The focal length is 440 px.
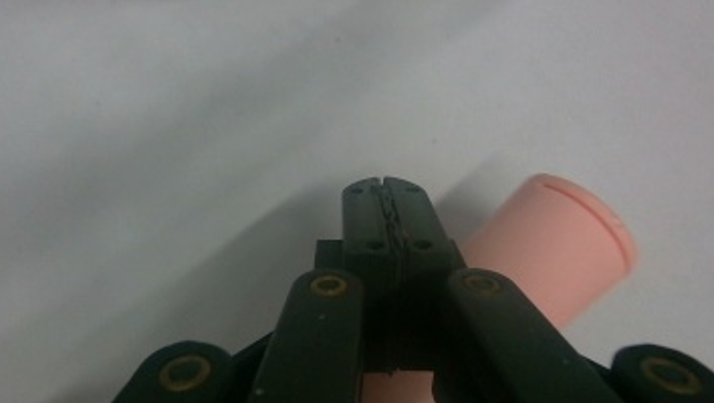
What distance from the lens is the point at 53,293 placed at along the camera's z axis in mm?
110

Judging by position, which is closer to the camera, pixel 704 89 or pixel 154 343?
pixel 154 343

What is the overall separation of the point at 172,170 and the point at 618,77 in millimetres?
142

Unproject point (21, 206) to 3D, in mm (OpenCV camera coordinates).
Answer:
(-90, 1, 113)

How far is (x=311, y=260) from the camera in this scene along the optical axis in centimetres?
11.9

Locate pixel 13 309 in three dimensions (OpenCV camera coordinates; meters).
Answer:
(-0.088, 0.028, 0.107)

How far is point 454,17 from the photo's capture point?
14.2 cm

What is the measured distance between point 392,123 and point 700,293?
10.4 centimetres

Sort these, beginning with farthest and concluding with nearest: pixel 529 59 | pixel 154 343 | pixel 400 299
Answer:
1. pixel 529 59
2. pixel 154 343
3. pixel 400 299

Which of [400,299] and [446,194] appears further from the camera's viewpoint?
[446,194]

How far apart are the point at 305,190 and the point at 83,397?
0.077 m

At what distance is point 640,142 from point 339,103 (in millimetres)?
96

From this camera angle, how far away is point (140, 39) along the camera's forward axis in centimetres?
12.6

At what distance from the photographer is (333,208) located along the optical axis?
12.4 centimetres

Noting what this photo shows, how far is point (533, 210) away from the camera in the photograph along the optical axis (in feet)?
0.300

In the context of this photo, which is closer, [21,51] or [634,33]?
[21,51]

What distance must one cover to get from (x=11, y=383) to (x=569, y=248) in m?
0.135

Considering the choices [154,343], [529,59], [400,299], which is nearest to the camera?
[400,299]

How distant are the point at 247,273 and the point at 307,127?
0.045 metres

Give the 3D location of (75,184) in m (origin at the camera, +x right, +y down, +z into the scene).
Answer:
(-0.077, -0.005, 0.116)

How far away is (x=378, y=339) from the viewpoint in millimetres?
74

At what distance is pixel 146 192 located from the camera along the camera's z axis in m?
0.118

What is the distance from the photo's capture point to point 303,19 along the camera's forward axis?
13.5 centimetres
